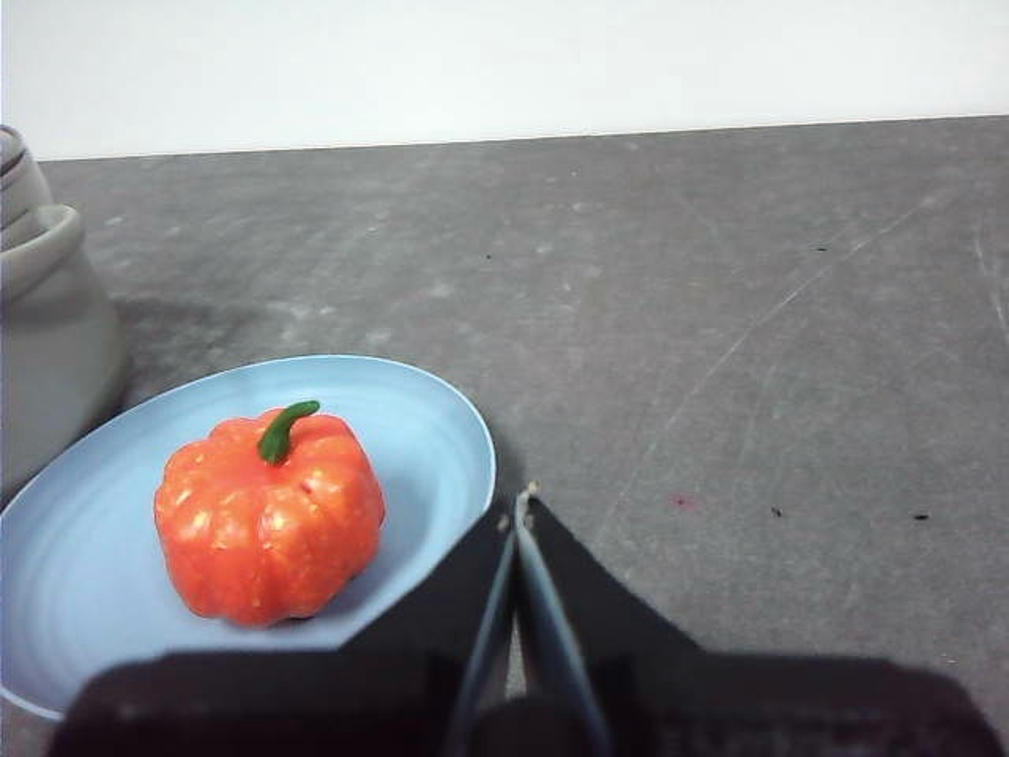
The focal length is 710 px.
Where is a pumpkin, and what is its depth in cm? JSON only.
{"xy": [270, 518], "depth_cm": 23.0}
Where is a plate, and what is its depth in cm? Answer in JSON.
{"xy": [418, 428], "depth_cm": 33.8}
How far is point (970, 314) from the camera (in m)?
0.384
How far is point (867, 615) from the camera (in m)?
0.242
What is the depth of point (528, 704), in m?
0.068
